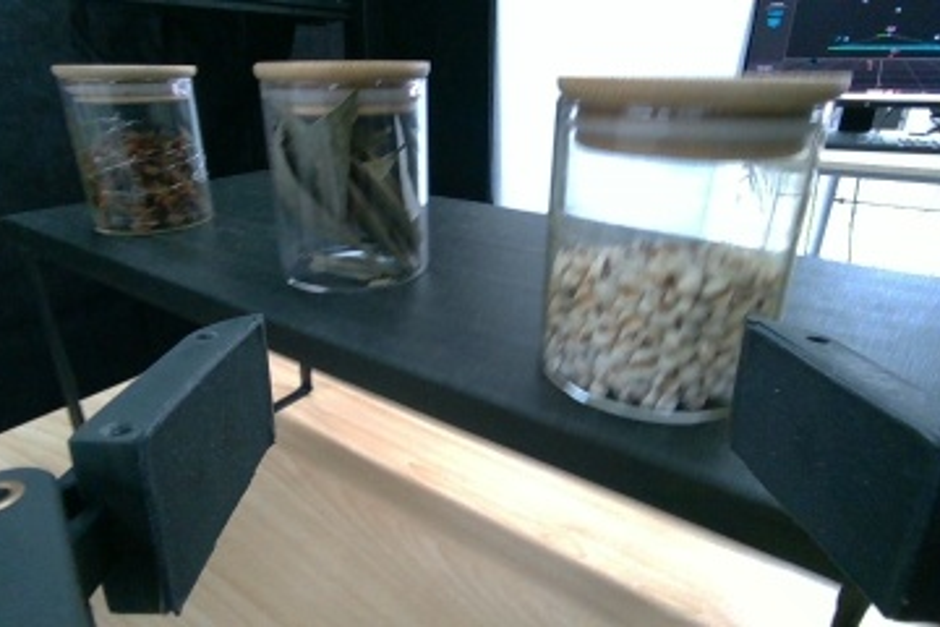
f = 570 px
[request] Tell me whether the jar located at (685, 165) has to head closer to the camera or farther from the camera to reach the monitor located at (917, 48).
[reply] farther
[request] depth check: moving the monitor located at (917, 48) to the lid located at (353, 71), does it go closer to the camera or farther from it?
[reply] closer
[request] In image coordinates, is the monitor located at (917, 48) located right or left of the lid located at (353, 71)?
[reply] right
[request] From the viewpoint of the camera, is the jar located at (685, 165) to the right or left of the monitor located at (917, 48)?
[reply] left
[request] Is the jar located at (685, 165) broader than 9 cm?
[reply] no
[request] For reaching the monitor located at (917, 48), does the jar located at (685, 165) go up or down in the picture?
[reply] up
